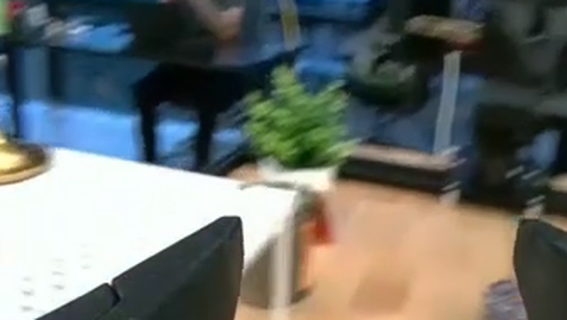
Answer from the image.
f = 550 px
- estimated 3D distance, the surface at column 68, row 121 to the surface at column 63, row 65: 0.41m
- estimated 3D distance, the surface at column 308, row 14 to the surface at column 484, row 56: 3.33m
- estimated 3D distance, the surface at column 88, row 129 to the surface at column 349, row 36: 1.94m
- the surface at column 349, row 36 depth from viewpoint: 3.58m
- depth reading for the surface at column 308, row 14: 3.61m
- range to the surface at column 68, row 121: 4.19m
